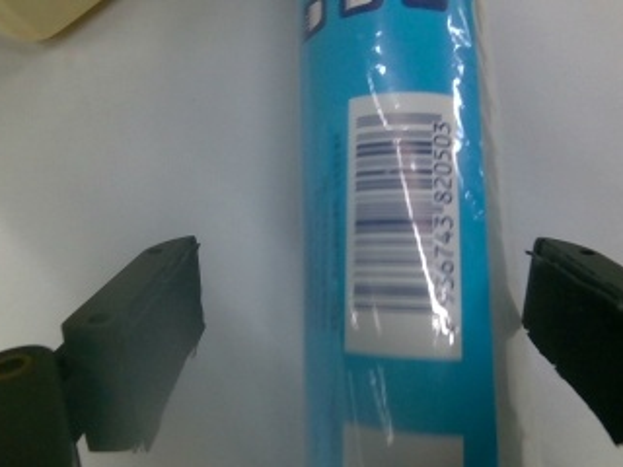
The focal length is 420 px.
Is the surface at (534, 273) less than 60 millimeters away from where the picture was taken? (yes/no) No.
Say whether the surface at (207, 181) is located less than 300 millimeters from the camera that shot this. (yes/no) Yes.
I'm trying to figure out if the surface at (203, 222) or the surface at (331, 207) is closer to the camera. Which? The surface at (331, 207).
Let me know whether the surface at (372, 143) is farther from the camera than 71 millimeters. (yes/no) Yes.
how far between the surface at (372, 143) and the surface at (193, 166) Around 81 millimeters.
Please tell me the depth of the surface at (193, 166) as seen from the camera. Around 155 millimeters.
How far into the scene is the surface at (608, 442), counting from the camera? Around 138 millimeters.
